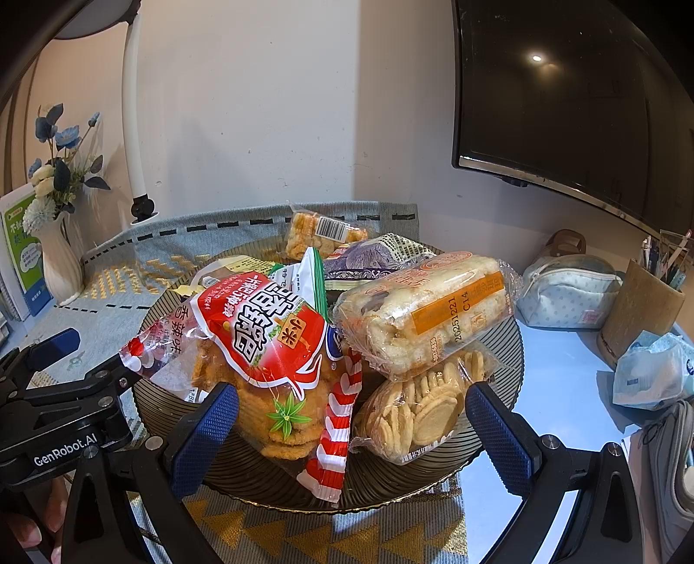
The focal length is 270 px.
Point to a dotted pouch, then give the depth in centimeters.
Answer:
[568, 290], 22.1 centimeters

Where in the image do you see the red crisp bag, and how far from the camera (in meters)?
(269, 343), 0.105 meters

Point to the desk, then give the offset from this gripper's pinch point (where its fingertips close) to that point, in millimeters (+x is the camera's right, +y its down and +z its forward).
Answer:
[559,390], offset (196, 41, 55)

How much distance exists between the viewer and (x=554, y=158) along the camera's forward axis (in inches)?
6.28

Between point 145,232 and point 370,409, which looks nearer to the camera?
point 370,409

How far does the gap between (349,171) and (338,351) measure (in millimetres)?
246

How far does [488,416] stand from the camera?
0.268 ft

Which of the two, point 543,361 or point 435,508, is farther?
point 543,361

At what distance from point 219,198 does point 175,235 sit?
0.090 metres

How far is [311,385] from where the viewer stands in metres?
0.107

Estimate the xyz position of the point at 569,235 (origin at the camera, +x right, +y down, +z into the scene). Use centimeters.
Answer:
(30.7, -9.9, 26.9)

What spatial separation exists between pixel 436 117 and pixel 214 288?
11.63 inches

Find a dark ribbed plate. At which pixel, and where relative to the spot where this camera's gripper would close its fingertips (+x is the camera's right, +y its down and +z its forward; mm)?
(433, 476), offset (33, 32, -41)

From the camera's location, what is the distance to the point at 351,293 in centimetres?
12.9

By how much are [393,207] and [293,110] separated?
0.559 ft

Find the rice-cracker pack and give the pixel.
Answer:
(424, 312)

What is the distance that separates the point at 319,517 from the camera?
11.9 cm

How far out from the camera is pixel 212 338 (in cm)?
11.0

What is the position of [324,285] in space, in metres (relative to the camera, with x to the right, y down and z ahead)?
(-0.016, -0.014, 0.176)

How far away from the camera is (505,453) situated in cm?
6.6

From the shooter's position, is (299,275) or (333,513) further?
(299,275)

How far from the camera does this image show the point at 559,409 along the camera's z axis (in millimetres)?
168
